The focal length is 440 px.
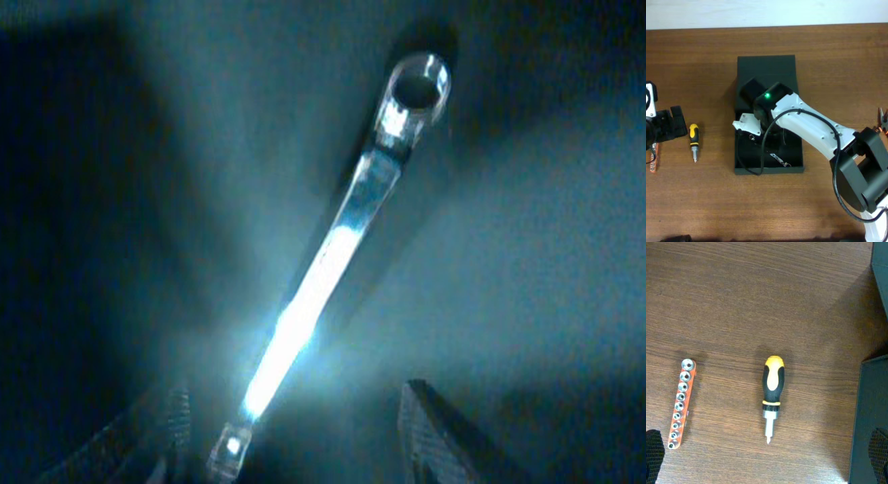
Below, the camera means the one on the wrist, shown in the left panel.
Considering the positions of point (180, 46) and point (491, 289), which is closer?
point (180, 46)

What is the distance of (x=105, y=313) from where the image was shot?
0.484ft

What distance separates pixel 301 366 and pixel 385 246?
0.053 meters

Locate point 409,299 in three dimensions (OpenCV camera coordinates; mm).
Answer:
(27, 18, 139)

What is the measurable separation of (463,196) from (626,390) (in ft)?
0.283

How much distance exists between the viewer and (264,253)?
5.38 inches

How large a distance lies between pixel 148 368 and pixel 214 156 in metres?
0.084

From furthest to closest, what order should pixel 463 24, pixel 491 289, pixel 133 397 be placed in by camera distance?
pixel 133 397 > pixel 491 289 > pixel 463 24

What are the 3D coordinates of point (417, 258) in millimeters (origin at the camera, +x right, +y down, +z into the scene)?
(28, 5, 134)

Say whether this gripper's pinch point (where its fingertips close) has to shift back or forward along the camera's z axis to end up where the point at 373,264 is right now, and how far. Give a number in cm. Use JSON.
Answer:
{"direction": "forward", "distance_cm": 4.1}

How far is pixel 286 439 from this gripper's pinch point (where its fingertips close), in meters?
0.082

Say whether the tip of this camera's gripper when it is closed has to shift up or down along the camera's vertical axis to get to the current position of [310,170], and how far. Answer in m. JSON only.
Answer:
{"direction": "up", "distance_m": 0.055}

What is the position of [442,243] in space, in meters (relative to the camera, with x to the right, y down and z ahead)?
(0.035, 0.001, 0.132)

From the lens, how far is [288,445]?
16.7 centimetres

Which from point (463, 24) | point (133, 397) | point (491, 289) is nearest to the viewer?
point (463, 24)

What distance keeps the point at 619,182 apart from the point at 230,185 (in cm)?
10.7

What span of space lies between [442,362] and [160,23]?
133 mm

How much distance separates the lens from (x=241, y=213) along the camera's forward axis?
0.132 m

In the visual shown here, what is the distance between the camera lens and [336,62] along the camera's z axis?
0.376ft

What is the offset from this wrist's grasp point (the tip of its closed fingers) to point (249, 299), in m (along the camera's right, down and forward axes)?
(-0.018, -0.016, 0.049)

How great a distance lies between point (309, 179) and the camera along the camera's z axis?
0.417 feet

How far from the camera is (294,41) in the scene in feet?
0.372

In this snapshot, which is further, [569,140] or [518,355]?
[518,355]

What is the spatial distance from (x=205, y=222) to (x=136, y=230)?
0.023m

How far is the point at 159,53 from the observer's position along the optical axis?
11.6 cm

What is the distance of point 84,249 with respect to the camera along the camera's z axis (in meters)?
0.139
